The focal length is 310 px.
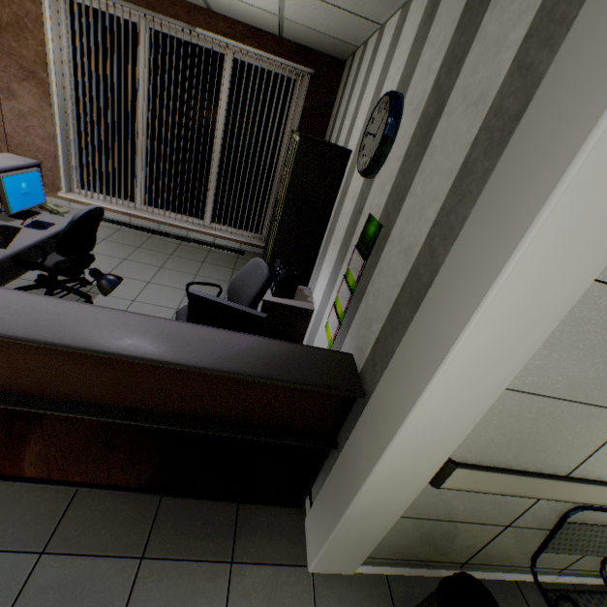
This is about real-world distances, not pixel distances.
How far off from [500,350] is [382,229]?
3.60 feet

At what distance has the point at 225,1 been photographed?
3.73 meters

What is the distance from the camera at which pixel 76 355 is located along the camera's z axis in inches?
56.6

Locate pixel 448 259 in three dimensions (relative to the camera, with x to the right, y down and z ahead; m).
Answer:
(0.56, -0.17, 1.19)

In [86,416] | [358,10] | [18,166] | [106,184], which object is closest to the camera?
[86,416]

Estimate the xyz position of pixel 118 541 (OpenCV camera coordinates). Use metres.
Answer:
(-1.06, 1.36, 1.75)

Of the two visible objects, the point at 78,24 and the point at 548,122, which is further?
the point at 78,24

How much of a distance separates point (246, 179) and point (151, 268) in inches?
86.2

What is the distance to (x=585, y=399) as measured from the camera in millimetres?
1281

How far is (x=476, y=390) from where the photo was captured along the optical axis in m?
1.17

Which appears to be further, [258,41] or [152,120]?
[152,120]

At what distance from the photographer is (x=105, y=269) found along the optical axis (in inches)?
161

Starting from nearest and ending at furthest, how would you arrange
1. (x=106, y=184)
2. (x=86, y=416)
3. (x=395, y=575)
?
1. (x=86, y=416)
2. (x=395, y=575)
3. (x=106, y=184)

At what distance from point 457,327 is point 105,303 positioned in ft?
12.1

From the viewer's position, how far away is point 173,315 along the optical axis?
3669mm

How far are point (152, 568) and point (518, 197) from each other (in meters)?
2.44

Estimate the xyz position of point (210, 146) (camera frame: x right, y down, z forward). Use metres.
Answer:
(-1.59, -2.68, 5.30)

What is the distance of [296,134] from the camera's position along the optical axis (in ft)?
10.8

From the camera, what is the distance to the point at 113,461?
183cm

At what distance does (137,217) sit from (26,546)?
5.14 meters

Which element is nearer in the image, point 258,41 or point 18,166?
point 18,166

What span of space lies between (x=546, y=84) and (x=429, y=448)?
1.35 m

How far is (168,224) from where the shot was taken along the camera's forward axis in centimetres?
572
